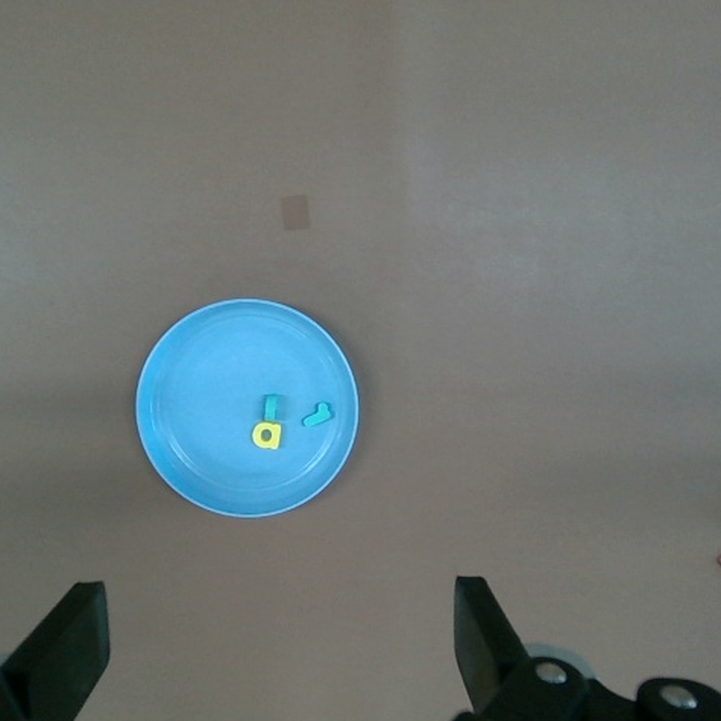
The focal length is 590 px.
In the gripper's forward direction, the gap from the tips to the blue plate at (234, 352) measures 377 millimeters.
The side of the gripper that the blue plate at (234, 352) is on is the left.
In my own camera frame, to point at the blue plate at (234, 352) I have to go up.
